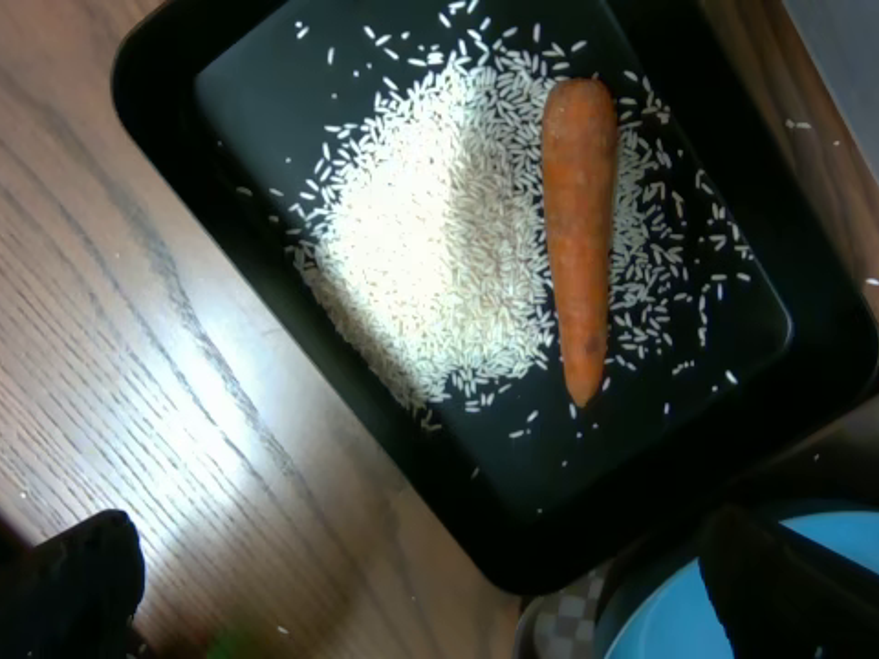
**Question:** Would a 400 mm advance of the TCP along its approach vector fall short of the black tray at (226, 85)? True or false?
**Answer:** false

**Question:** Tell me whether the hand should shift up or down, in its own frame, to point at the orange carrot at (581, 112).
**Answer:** up

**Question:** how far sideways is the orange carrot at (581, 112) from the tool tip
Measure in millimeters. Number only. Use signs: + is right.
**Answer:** 60

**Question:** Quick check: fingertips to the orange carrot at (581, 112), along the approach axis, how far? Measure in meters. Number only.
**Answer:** 0.159

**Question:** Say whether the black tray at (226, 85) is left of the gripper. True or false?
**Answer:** true

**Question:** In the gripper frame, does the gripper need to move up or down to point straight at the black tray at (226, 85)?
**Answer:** up

